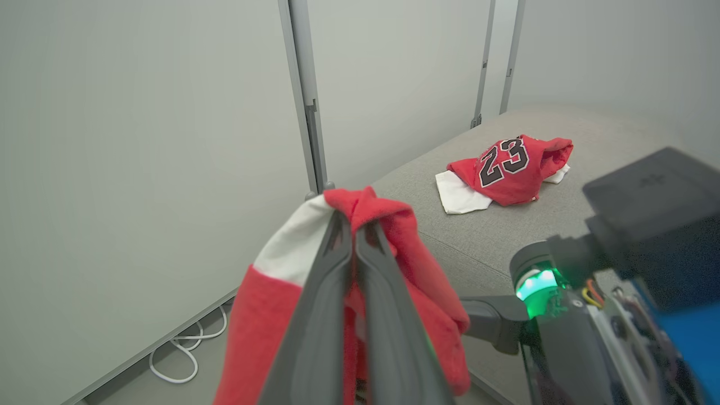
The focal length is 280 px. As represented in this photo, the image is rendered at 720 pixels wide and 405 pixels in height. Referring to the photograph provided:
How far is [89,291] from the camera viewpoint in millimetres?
489

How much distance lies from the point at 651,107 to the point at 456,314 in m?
1.413

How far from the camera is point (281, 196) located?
75.6 cm

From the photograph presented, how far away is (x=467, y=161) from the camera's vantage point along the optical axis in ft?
1.865

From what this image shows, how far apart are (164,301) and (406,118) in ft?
3.099

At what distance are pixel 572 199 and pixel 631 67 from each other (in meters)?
0.932

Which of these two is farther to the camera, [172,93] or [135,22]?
[172,93]

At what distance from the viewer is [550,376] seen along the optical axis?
97 millimetres

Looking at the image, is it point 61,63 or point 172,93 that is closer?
point 61,63

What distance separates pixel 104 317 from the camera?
0.521 meters

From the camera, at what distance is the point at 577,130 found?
750mm

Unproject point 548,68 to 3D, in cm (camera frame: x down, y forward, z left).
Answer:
(-54.5, 116.3, -81.7)

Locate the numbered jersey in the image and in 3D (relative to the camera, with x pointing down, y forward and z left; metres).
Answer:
[509, 165], at (-0.048, 0.462, -0.252)

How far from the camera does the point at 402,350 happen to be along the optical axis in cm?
5.2

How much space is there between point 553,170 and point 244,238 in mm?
706

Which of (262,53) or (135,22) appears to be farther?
(262,53)

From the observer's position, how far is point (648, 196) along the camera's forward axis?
0.063 m

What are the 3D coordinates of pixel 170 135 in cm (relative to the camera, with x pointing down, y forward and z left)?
(-11.2, 51.5, 36.4)
